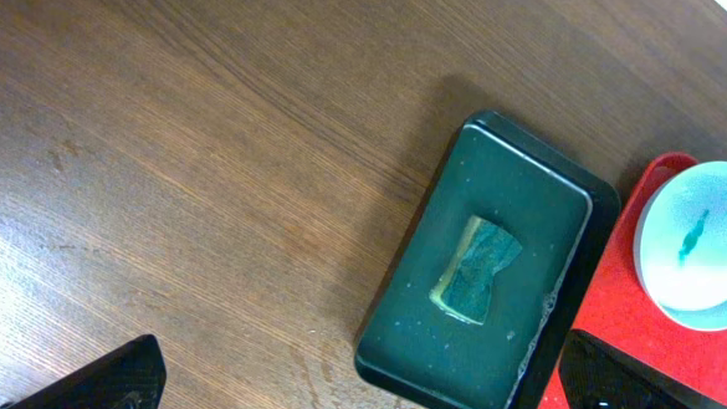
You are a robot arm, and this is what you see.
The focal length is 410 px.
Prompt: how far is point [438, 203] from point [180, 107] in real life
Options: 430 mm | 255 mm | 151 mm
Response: 255 mm

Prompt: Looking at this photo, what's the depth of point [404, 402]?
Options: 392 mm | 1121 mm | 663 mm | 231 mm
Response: 392 mm

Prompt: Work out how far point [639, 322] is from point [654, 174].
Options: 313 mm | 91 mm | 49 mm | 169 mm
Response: 169 mm

